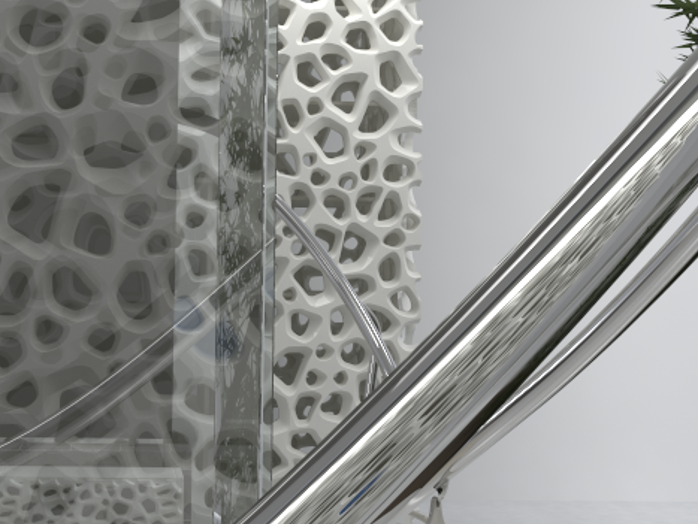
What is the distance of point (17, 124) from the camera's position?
1647mm

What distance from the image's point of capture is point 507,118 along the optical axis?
352 inches

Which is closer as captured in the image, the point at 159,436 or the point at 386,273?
the point at 159,436

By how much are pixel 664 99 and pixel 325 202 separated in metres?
5.95

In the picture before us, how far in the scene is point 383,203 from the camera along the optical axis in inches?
270

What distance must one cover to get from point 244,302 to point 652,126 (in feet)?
2.95

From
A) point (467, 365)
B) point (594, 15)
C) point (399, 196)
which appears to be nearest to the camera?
point (467, 365)

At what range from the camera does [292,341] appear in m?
6.40

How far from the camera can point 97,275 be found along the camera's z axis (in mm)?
1665

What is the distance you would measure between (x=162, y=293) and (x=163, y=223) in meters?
0.09

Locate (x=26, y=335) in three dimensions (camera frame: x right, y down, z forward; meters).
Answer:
(-0.41, 0.09, 1.65)

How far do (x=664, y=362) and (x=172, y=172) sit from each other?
7.81m

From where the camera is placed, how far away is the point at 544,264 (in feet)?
2.67

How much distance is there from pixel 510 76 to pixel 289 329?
3.25 metres

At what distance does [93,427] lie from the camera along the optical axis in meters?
1.66

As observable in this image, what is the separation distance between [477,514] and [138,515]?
271 inches

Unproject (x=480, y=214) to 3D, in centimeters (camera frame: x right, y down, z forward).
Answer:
(86, -32, 891)

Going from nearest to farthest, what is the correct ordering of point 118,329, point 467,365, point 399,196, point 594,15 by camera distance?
point 467,365, point 118,329, point 399,196, point 594,15

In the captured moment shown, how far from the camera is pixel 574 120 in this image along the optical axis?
9023 mm

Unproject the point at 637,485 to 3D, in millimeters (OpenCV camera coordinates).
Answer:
(1871, 1461, 9078)

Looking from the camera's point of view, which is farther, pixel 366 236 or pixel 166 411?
pixel 366 236

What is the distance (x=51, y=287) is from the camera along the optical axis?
165cm

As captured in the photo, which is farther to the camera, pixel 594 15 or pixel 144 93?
pixel 594 15
